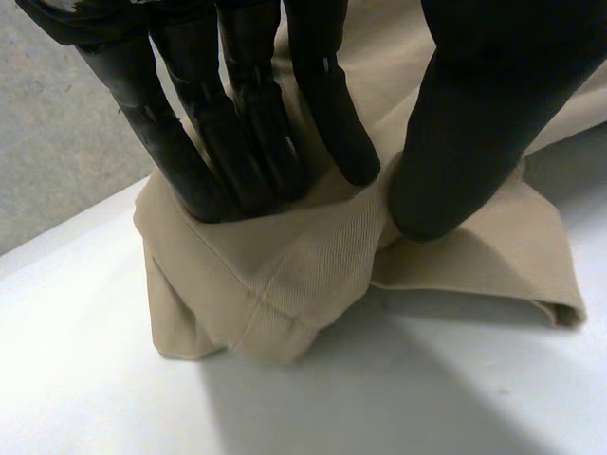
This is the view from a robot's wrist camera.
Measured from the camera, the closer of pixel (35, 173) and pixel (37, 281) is pixel (37, 281).
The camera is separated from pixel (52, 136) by 513 mm.
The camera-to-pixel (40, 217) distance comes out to 535 mm.
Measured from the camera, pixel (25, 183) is 516 mm away.
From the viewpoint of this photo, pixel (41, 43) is 478 mm away.
